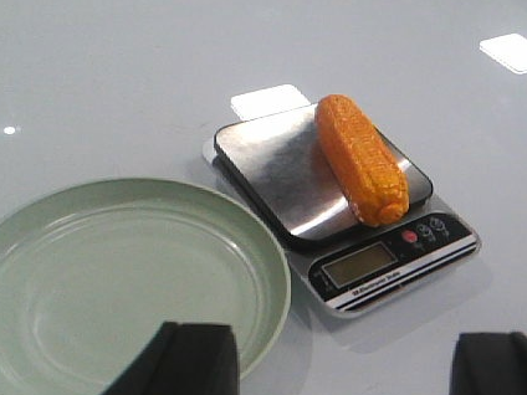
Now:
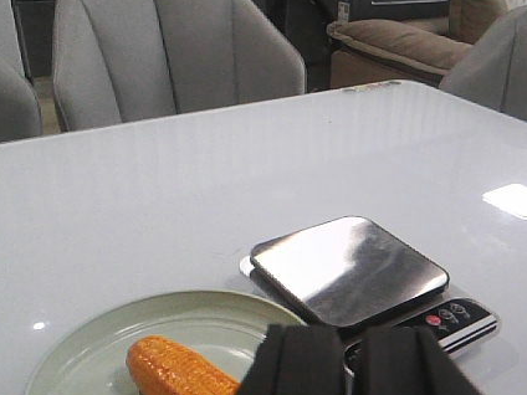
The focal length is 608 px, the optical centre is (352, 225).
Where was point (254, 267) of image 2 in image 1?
[217, 154]
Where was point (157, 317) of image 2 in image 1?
[105, 205]
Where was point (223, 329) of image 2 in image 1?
[179, 225]
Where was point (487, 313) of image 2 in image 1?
[468, 232]
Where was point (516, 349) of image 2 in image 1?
[492, 271]
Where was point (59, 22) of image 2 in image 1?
out of view
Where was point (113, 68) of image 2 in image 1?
out of view
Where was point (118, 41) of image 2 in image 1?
out of view
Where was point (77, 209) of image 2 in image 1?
[21, 53]
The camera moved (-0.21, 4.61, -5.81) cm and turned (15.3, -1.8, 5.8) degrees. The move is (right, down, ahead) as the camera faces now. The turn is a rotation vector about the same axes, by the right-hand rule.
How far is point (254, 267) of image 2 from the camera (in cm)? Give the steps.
In image 1: (217, 154)
Lens distortion: small
Without the rotation = (217, 154) rotated by (-15.3, 1.8, -5.8) degrees = (238, 330)
Disparity in y = 330 − 267 = 63 px
Pixels from centre = 330 − 225 = 105 px
Depth = (focal length × move down − pixels from centre × move ahead) / disparity = (608 × 4.61 − 105 × (-5.81)) / 63 = (2802.88 − (-610.05)) / 63 = 3412.93 / 63 = 54.2 cm
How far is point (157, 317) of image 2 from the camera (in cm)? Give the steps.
In image 1: (105, 205)
Lens distortion: small
Without the rotation = (105, 205) rotated by (-15.3, 1.8, -5.8) degrees = (127, 394)
Disparity in y = 394 − 317 = 77 px
Pixels from centre = 394 − 225 = 169 px
Depth = (focal length × move down − pixels from centre × move ahead) / disparity = (608 × 4.61 − 169 × (-5.81)) / 77 = (2802.88 − (-981.89)) / 77 = 3784.77 / 77 = 49.2 cm
